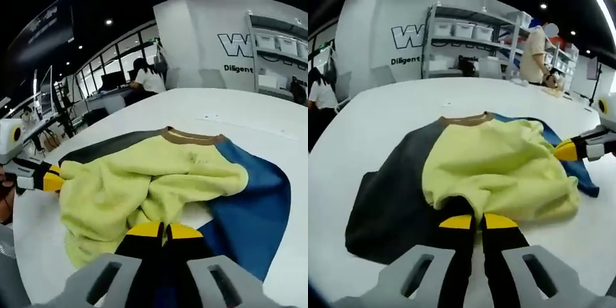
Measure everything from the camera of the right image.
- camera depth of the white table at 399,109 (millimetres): 377
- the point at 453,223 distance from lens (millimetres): 90
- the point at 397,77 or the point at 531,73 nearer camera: point at 531,73
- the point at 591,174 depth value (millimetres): 193
